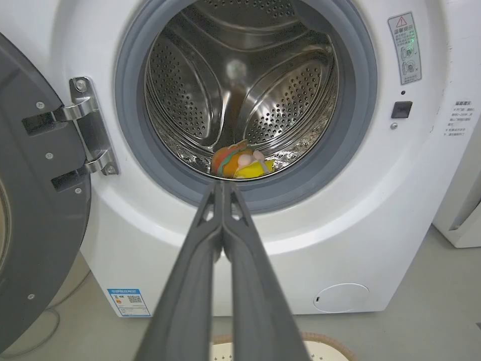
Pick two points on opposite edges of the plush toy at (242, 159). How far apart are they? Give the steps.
Actual span ≈ 12.5 cm
Endpoints: (212, 159), (265, 159)
Span in pixels = 265 - 212 = 53 px
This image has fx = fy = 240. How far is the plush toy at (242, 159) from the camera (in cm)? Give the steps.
Distance = focal length × actual span / span in pixels = 240 × 12.5 / 53 = 56.6 cm
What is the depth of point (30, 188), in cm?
28.1
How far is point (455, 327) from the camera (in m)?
0.511
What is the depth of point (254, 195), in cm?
42.7
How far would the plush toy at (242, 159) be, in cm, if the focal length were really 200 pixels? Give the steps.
Distance = focal length × actual span / span in pixels = 200 × 12.5 / 53 = 47.2 cm
